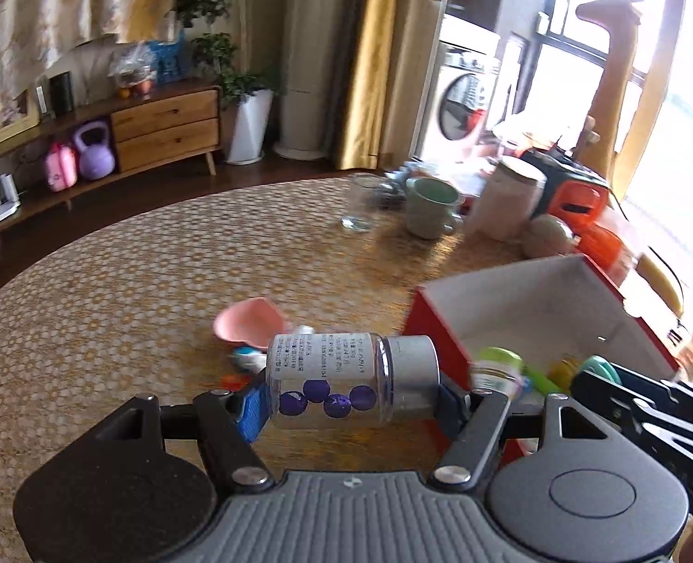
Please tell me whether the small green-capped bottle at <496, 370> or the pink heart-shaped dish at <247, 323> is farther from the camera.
the pink heart-shaped dish

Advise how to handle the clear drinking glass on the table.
Gently, as it may break.

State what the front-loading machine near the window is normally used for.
It is normally used for washing clothes.

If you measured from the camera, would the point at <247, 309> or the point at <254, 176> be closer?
the point at <247, 309>

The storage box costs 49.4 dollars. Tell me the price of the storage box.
49.4 dollars

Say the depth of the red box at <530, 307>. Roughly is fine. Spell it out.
forty-one centimetres

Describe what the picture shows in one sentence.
A black gripper holds a clear container with purple balls inside above a patterned table, with a red and white box on the right and a wooden cabinet in the background.

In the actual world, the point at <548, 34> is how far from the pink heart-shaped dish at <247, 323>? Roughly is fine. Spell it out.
three hundred one centimetres

